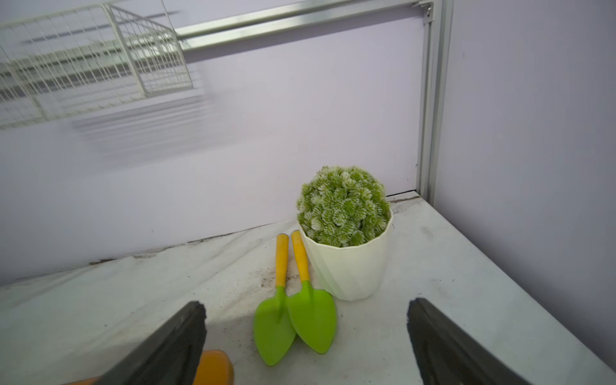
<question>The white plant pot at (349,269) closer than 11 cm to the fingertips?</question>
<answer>No.</answer>
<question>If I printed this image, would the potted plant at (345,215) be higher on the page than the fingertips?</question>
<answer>Yes.</answer>
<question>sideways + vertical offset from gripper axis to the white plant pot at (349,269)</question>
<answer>Right 5.7 cm, then down 12.5 cm.</answer>
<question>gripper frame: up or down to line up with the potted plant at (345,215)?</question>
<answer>Down.</answer>
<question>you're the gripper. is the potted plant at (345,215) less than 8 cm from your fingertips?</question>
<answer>No.</answer>
